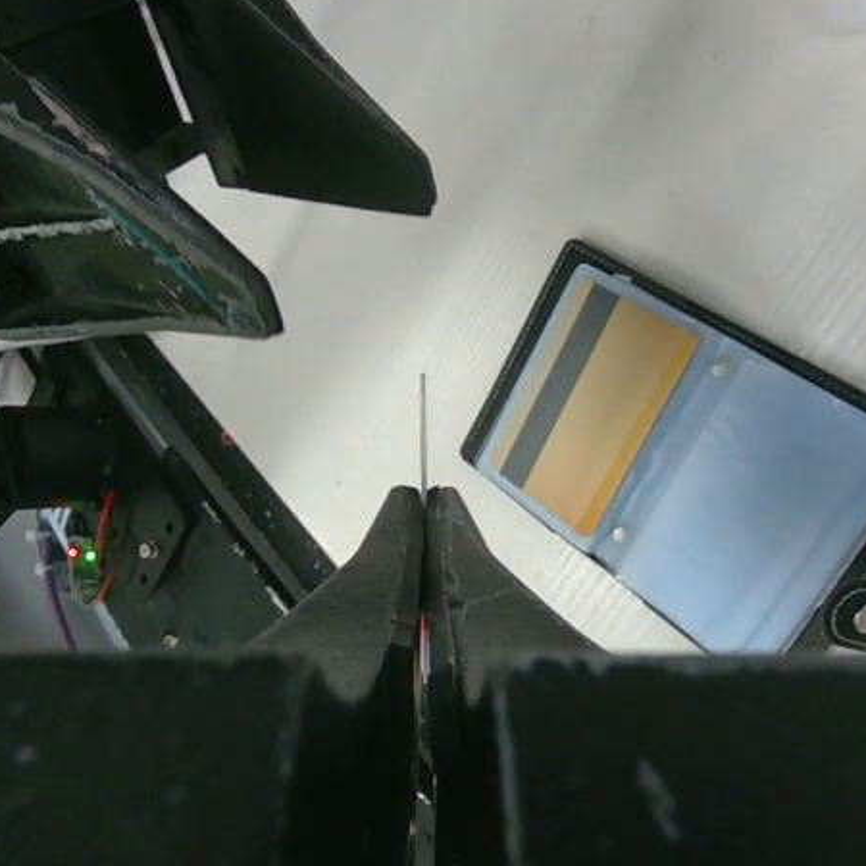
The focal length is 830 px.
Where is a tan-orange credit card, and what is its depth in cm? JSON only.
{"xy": [597, 389], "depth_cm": 31.7}
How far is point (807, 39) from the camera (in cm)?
28.1
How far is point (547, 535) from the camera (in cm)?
33.9
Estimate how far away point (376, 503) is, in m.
0.40
